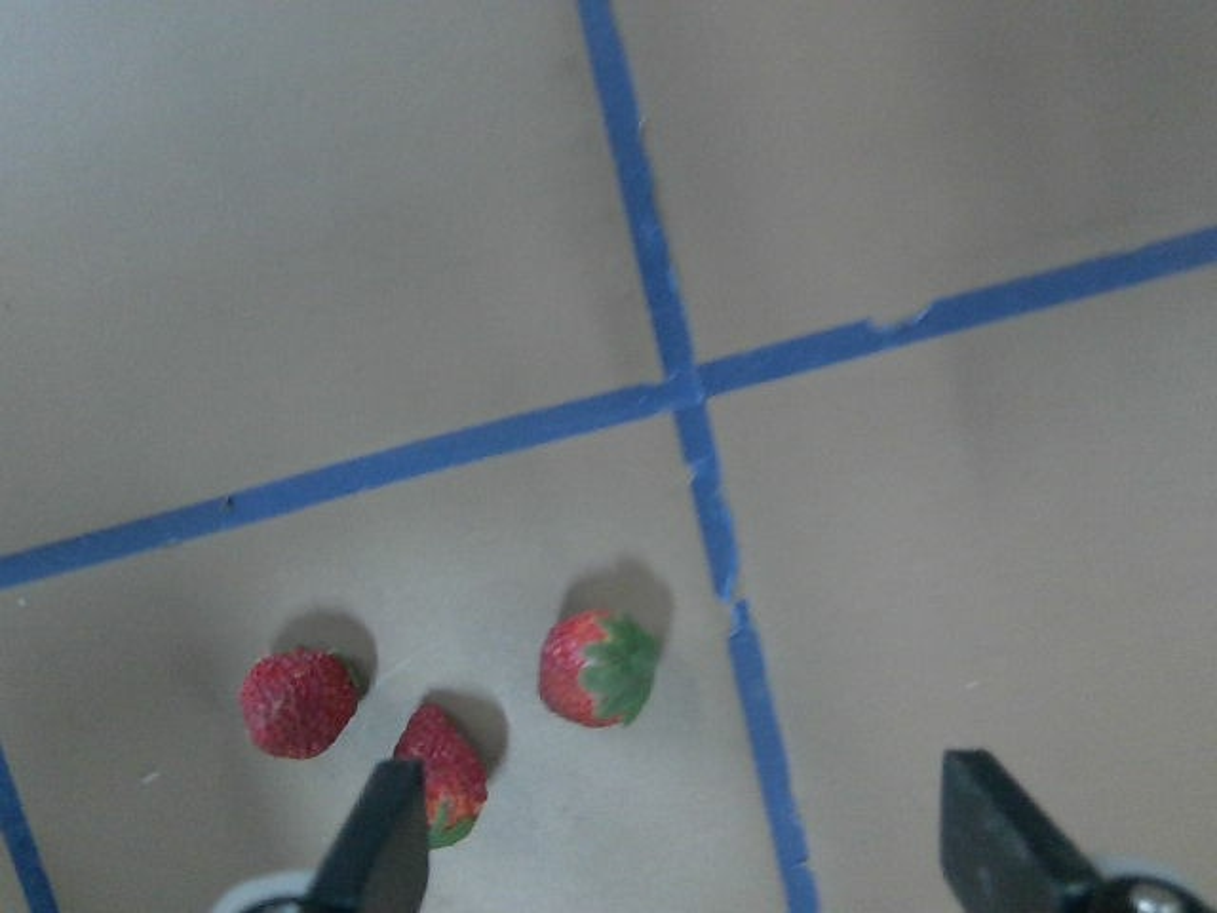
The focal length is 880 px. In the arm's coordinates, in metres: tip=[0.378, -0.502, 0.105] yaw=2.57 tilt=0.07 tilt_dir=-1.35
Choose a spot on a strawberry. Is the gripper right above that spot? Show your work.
Strawberry: at (598, 657)
Going straight down, the gripper lands at: (673, 638)
Offset right in the picture ≈ -0.020 m
Offset up in the picture ≈ 0.002 m
Picture right, in the arm's axes = (cos(yaw), sin(yaw)) = (cos(2.57), sin(2.57)) = (-0.841, 0.541)
Picture up, in the arm's axes = (-sin(yaw), cos(yaw)) = (-0.541, -0.841)
Move = offset right × picture right + offset up × picture up = -0.020 × (-0.841, 0.541) + 0.002 × (-0.541, -0.841) = (0.016, -0.013) m
Target = tip + move = (0.378, -0.502) + (0.016, -0.013) = (0.394, -0.515) m
Length of the move = √(0.016² + (-0.013)²) = 0.021 m
Lined up (within 0.02 m)? 0.021 ≥ 0.02, so no
